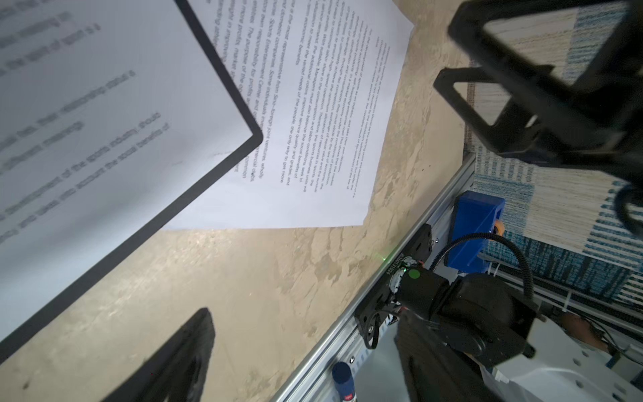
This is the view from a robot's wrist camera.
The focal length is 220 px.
Q: camera to pixel 419,53 distance pls
Report lengths in centimeters. Just the number.
A: 26.5
Q: Compare pixel 95,380 with pixel 86,177: which one is closer to the camera?
A: pixel 86,177
Q: Judging by depth only, is pixel 406,361 nearer to the viewer than pixel 141,93? Reply YES or NO.
A: YES
Q: I want to know how far pixel 564,367 is from the camera. Report lengths in centimeters. Just the number.
A: 21.3
Q: From this vantage point, how far off is pixel 224,128 in centimeters? Just the number.
A: 14.1
Q: I'd like to know the distance between pixel 95,380 and pixel 564,367. Report lengths in centimeters. Just the number.
A: 37.9
